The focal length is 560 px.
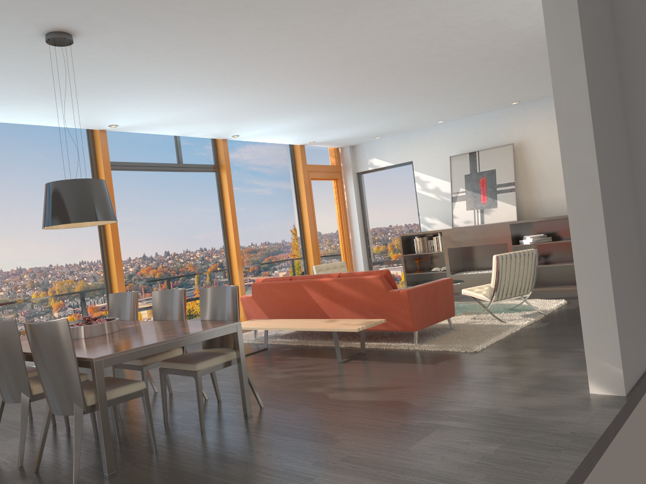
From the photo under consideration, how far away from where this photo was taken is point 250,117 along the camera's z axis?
8177 millimetres

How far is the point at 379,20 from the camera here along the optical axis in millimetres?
5029

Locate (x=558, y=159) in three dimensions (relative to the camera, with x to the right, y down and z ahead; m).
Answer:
(3.91, -1.30, 9.28)

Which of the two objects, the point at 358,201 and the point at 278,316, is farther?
the point at 358,201

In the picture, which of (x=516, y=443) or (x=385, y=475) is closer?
(x=385, y=475)

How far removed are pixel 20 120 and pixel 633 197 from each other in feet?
22.0

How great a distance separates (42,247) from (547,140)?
7.90m

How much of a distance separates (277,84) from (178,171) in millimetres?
3019

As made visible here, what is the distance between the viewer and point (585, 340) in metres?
3.77

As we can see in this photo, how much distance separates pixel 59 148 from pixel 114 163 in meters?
0.78

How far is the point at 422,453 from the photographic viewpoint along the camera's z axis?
10.2ft

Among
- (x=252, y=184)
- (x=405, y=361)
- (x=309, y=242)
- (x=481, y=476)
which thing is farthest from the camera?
(x=309, y=242)

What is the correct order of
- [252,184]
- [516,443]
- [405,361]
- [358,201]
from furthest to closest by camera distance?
1. [358,201]
2. [252,184]
3. [405,361]
4. [516,443]

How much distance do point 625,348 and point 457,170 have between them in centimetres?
682

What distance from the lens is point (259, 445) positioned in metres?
3.54

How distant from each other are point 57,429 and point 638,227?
16.0 feet

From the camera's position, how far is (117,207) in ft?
26.7

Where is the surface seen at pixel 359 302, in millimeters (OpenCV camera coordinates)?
(398, 721, 6133)

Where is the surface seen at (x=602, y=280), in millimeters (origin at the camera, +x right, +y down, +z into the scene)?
(1836, 283, 3679)

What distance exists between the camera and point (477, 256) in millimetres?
9610

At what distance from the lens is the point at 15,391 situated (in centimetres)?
384

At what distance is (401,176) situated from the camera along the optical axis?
11.3 m

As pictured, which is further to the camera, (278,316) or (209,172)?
(209,172)
